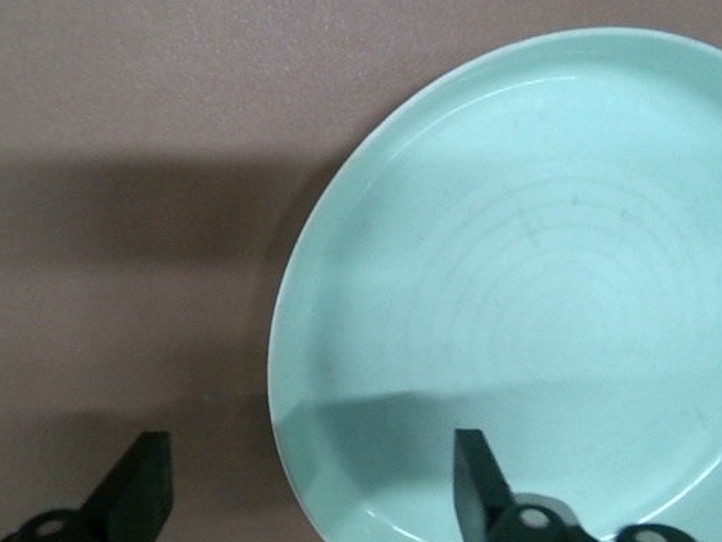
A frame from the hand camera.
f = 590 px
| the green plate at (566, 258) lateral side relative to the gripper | Right |
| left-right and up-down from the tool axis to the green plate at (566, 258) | Right by 3.0 inches and up by 2.1 inches |
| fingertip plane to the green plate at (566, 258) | 0.7 inches |
